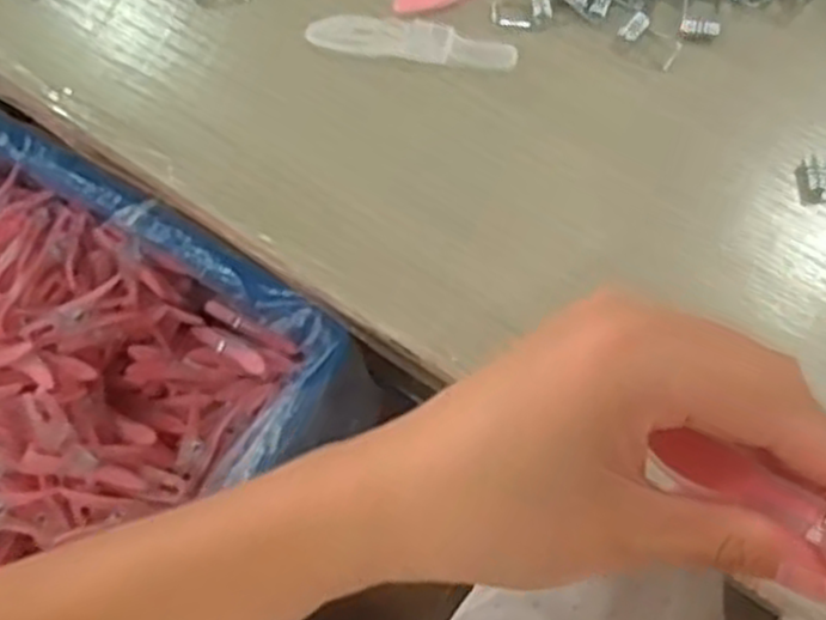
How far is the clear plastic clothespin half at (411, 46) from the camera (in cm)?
35.6
